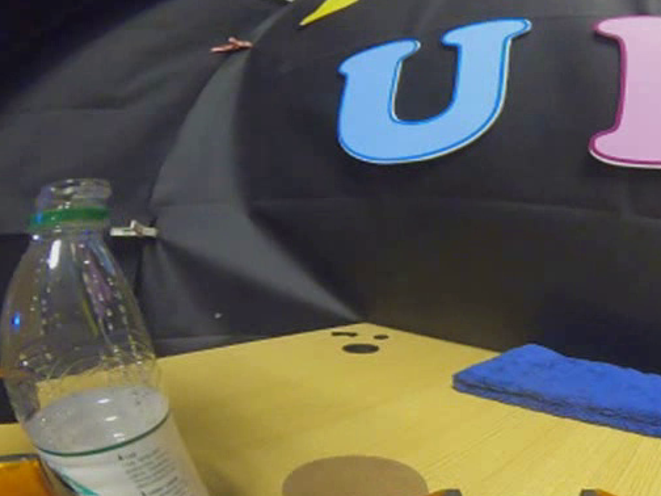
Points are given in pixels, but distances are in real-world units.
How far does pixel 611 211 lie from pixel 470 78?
322 millimetres

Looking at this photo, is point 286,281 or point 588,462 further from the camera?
point 286,281

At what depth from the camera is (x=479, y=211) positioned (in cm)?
56.6

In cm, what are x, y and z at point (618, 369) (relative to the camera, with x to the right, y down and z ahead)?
(34.7, 16.3, 40.1)

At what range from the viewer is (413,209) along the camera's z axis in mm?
654

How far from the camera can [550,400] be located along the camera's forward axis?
35.4 centimetres

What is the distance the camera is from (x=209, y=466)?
296 millimetres

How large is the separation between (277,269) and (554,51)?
70.1 centimetres

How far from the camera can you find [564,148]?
1.527 ft

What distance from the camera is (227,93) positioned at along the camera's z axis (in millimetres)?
977

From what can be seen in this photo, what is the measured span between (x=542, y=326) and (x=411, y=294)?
0.771ft

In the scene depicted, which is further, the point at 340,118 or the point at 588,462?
the point at 340,118

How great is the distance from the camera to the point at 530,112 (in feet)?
1.652

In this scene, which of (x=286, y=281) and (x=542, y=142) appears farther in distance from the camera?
(x=286, y=281)

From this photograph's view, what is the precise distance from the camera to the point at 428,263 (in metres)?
0.646

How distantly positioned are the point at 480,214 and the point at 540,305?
16.9cm

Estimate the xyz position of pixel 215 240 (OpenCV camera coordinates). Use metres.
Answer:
(-0.267, -0.031, 0.941)
